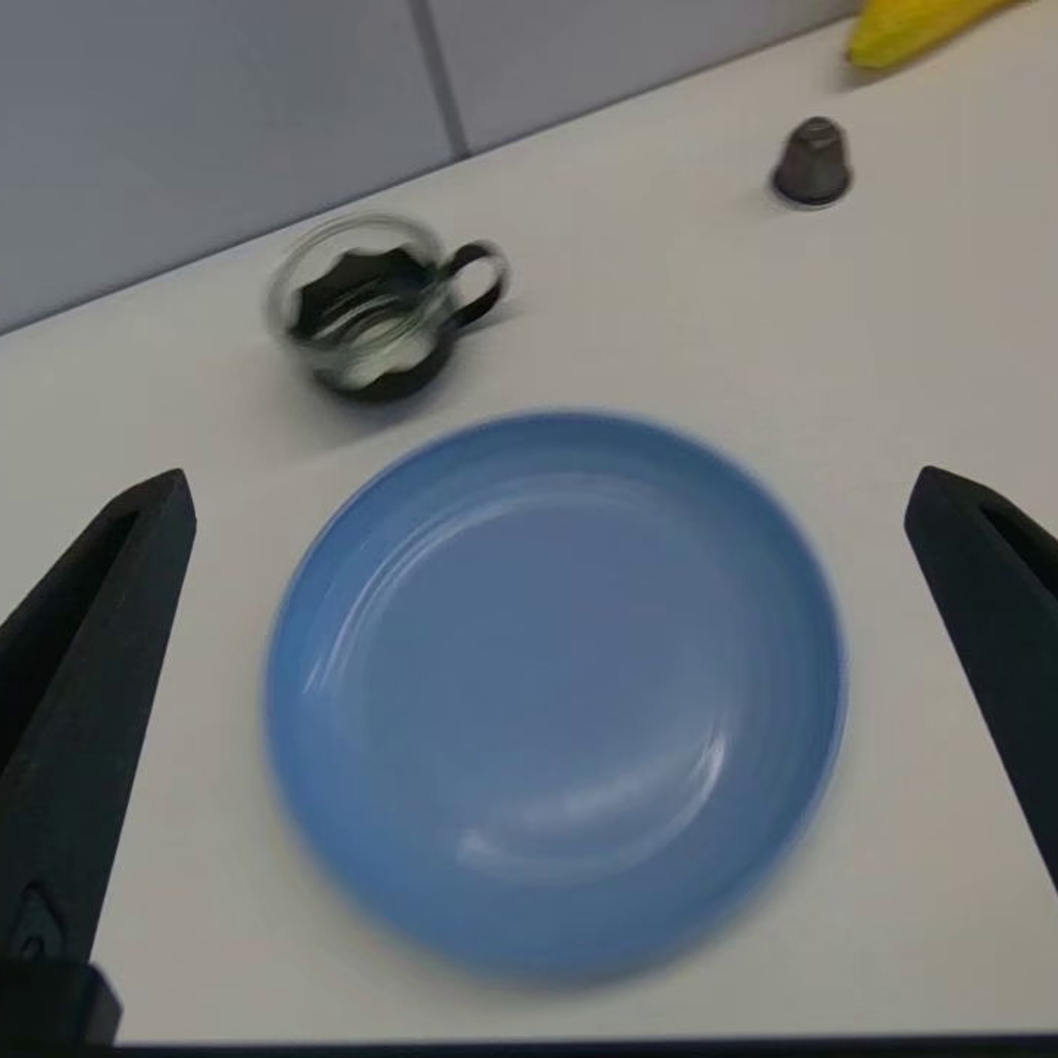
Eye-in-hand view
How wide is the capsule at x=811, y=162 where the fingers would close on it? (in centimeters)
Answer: Something like 3 cm.
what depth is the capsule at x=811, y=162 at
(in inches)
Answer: Estimated at 16 in.
